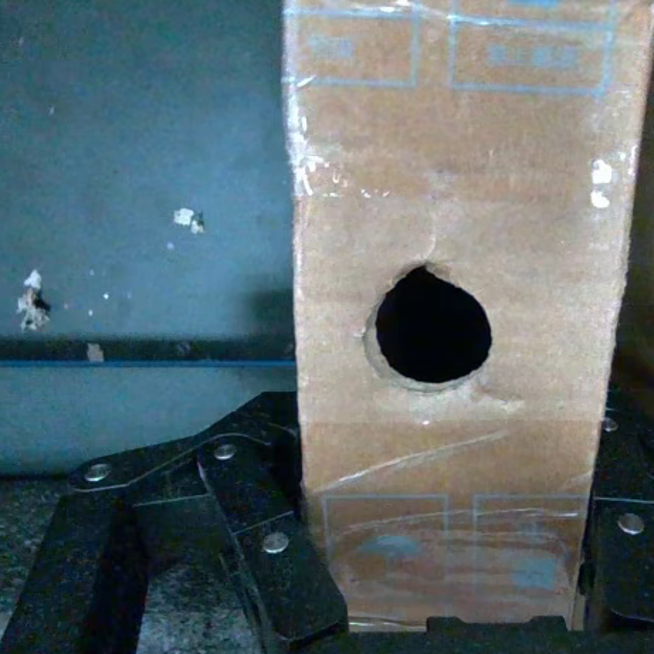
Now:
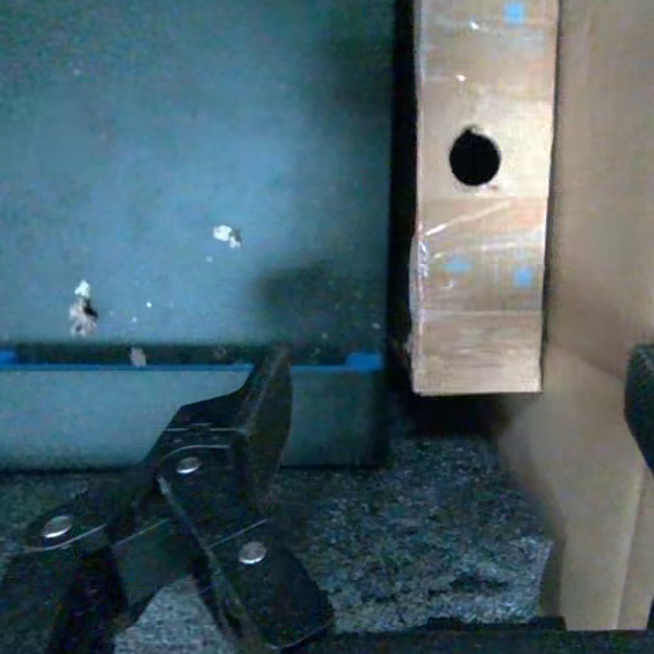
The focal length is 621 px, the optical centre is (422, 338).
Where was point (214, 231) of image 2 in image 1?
[175, 215]
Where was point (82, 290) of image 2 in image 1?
[33, 281]
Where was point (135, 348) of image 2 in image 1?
[91, 343]
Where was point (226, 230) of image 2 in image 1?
[187, 214]
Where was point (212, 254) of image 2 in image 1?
[173, 240]
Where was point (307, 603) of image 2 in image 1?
on the gripper
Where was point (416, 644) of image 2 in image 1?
on the gripper
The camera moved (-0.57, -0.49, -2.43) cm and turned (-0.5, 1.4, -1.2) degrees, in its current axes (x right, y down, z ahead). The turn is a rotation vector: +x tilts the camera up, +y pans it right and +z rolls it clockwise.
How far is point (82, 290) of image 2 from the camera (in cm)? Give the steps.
In image 1: (33, 281)
Lens distortion: small
Corrected for the turn = (33, 281) rotated by (0.5, -1.4, 1.2) degrees = (13, 266)
Disparity in x = 13 - 82 = -69 px
Pixels from centre = 13 - 422 = -409 px
Depth = (focal length · move right - pixels from centre · move ahead) / disparity = (621 · (-0.57) - (-409) · (-2.43)) / (-69) = (-353.97 - 993.87) / (-69) = -1347.84 / (-69) = 19.5 cm
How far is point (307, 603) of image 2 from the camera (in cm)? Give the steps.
In image 1: it moves with the camera, so can't triangulate
Depth by eye ≈ 7.8 cm
